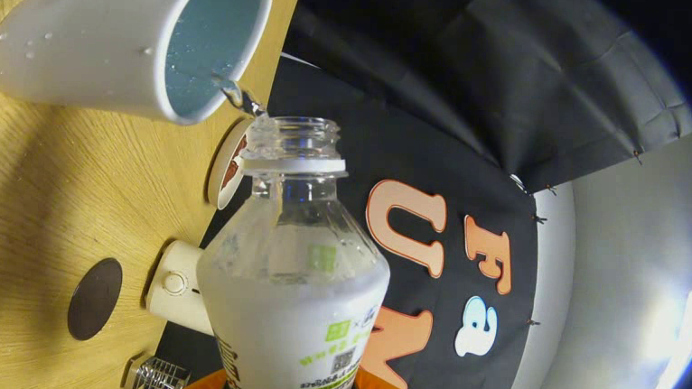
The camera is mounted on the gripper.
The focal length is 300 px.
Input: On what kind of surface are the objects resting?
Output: A light wood-grain tabletop.
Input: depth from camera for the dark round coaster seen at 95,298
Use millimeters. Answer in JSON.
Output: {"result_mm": 177}
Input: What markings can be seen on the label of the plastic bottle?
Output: The label bears green and dark printed characters together with a square QR-style code.
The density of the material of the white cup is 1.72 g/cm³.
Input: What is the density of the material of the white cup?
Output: The density of the material of the white cup is 1.72 g/cm³.
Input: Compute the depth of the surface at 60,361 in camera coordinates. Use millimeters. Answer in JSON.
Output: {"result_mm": 113}
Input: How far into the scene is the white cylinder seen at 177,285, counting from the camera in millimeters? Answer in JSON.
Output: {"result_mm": 308}
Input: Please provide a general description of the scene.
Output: Clear liquid streams between a white cup with a bluish interior and the open mouth of a clear plastic bottle. Nearby on a table are a dark round disc, a round dish with red markings, a white object with a knob and a metal wire item. Behind them hangs black sheeting decorated with large colourful letters.
